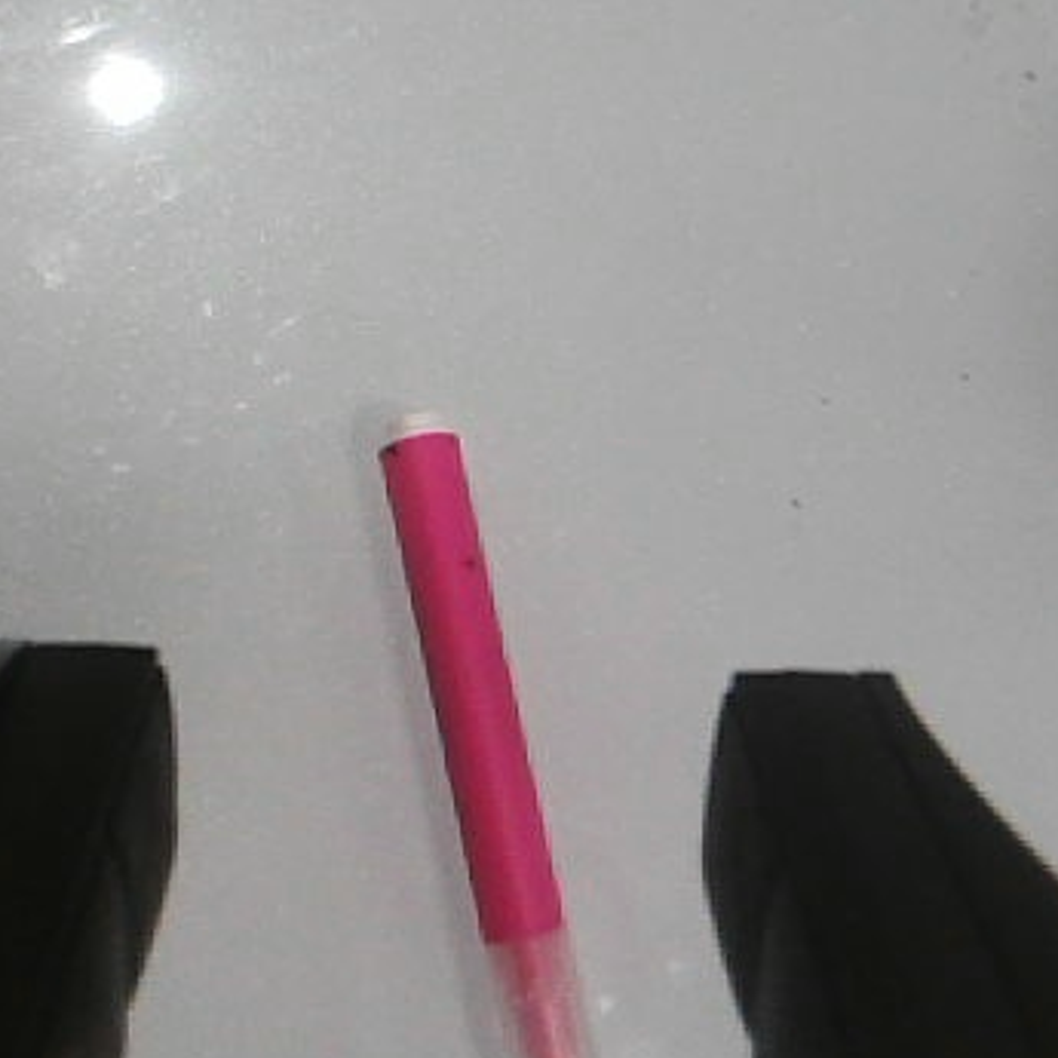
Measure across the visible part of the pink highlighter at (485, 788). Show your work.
Real size ≈ 1.5 cm
Edges: (454, 795), (532, 778)
Size in the image = √((532 - 454)² + (795 - 778)²) = 80 px
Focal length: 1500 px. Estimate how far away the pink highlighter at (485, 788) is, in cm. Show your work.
Distance from the camera = focal length × real size / size in the image = 1500 × 1.5 / 80 = 28.1 cm
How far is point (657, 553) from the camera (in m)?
0.30
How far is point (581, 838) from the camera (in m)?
0.28
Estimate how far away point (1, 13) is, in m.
0.32
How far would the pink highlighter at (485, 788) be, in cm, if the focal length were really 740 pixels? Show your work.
Distance from the camera = focal length × real size / size in the image = 740 × 1.5 / 80 = 13.9 cm
